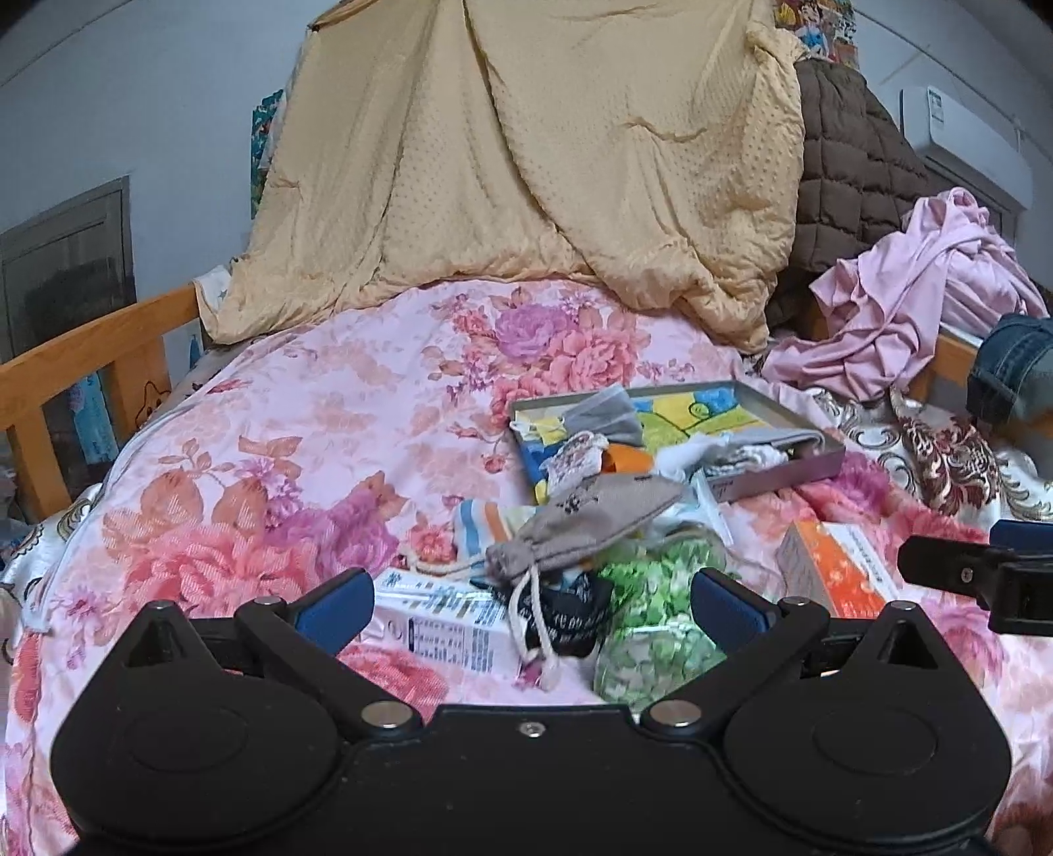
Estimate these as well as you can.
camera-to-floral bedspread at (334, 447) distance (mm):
458
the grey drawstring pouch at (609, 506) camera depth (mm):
336
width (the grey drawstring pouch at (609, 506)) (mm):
48
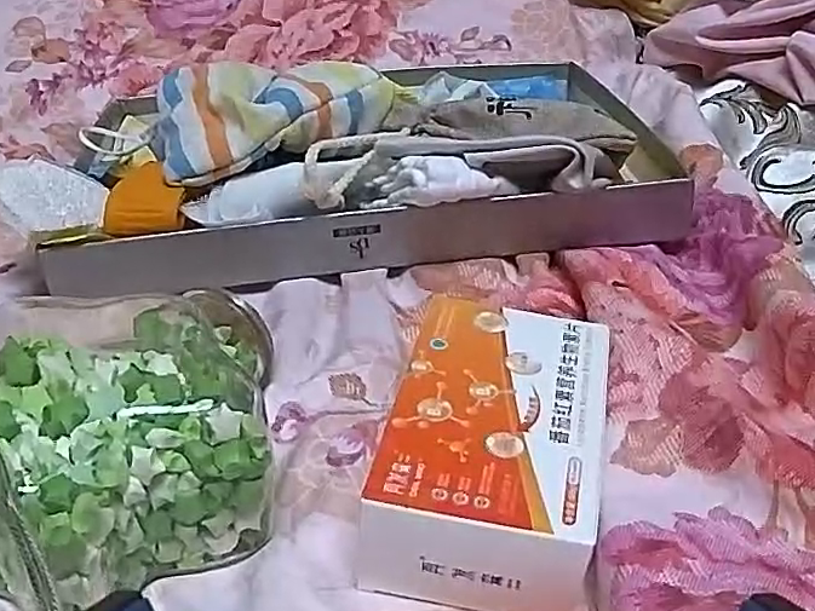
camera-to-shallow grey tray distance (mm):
470
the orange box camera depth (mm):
296
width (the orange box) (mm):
76
